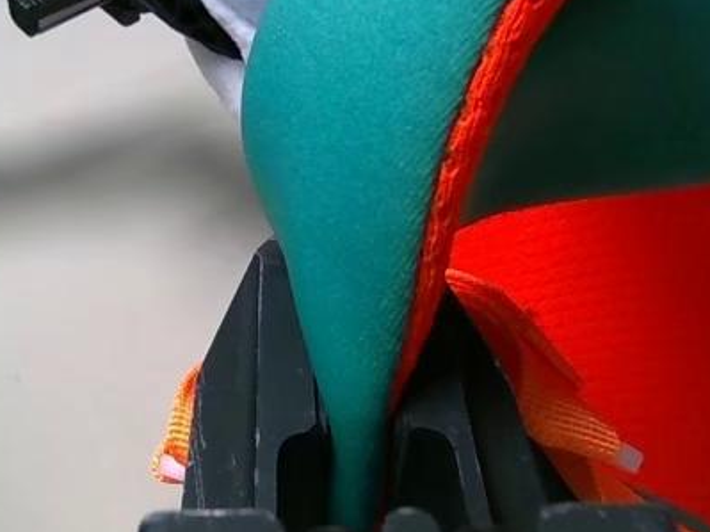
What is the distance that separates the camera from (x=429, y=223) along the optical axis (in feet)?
0.257

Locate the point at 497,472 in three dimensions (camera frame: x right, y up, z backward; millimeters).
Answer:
(15, -22, -79)

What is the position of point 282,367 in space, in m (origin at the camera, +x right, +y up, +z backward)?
(-0.009, -0.013, -0.089)

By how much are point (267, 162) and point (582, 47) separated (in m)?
0.042

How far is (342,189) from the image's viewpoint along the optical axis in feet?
0.270

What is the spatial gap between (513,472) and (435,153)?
0.035 m

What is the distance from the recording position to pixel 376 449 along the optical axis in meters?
0.085

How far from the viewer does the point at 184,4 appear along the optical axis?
0.250m

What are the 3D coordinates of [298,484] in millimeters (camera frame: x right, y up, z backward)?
(-7, -25, -80)

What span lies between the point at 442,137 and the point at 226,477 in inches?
1.69

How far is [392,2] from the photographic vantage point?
7.7 centimetres

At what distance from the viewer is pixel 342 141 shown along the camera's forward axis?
8.1 cm

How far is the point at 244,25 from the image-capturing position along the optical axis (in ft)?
0.750

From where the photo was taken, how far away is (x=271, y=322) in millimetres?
95

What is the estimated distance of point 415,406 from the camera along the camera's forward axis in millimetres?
86

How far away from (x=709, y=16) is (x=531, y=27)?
0.023 metres

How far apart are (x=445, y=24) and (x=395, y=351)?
0.121 feet
